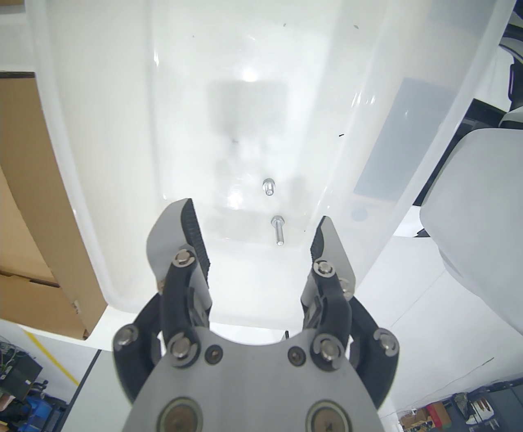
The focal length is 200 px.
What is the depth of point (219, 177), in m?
0.202
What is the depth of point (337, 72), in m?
0.154
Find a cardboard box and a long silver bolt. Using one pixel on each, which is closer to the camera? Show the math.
Cardboard box: pixel (50, 290), depth ≈ 28.5 cm
Long silver bolt: pixel (276, 222), depth ≈ 22.3 cm
Depths: 22.3 < 28.5
Closer: long silver bolt
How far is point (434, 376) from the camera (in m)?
2.272
